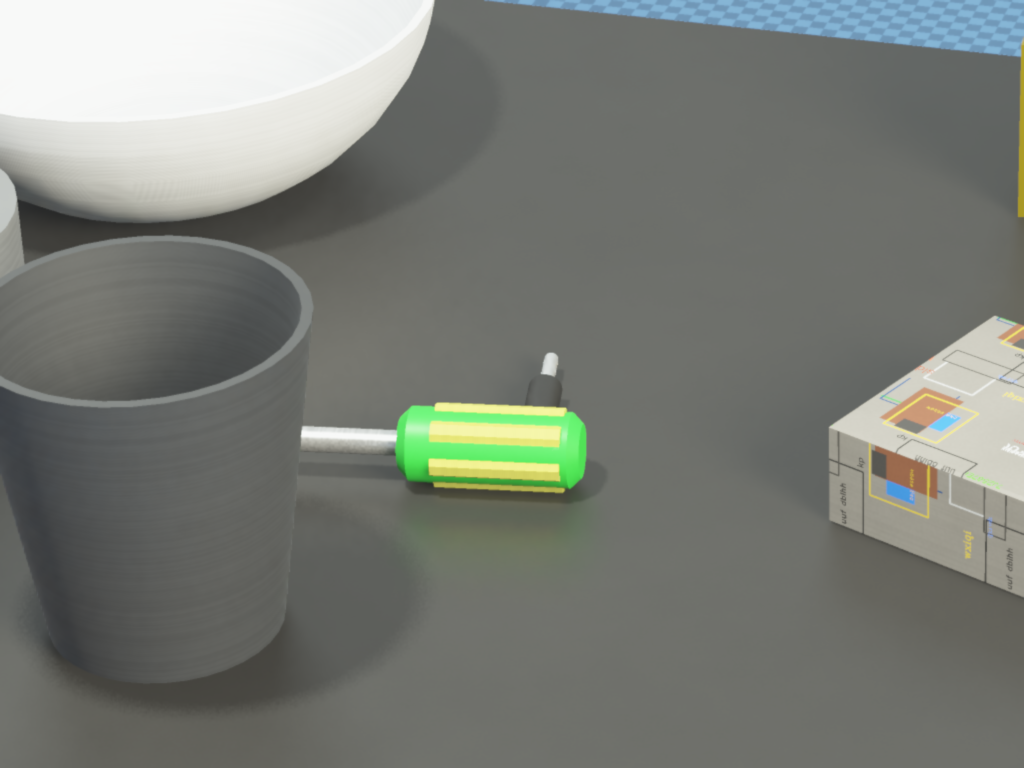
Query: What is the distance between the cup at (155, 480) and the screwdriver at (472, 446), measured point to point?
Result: Just about 13 centimeters.
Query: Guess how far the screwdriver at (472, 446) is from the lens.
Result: I'd estimate 114 centimeters.
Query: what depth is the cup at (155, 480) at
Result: Close to 103 centimeters.
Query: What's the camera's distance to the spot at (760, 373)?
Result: I'd say 120 centimeters.
